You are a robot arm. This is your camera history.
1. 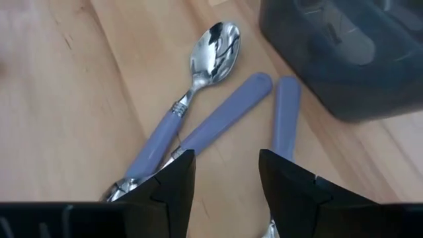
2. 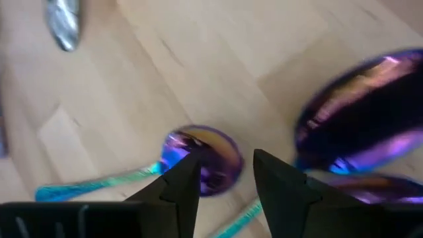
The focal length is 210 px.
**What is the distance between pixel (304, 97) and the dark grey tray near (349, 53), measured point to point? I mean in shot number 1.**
approx. 55 mm

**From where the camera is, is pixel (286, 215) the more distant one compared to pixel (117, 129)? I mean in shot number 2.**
no

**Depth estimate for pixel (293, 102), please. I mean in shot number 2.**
approx. 117 mm

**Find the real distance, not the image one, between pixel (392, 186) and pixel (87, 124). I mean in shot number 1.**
approx. 224 mm

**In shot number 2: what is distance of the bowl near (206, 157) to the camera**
approx. 116 mm

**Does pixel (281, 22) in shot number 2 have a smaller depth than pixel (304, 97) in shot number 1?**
yes

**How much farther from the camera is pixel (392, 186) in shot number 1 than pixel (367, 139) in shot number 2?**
52 mm

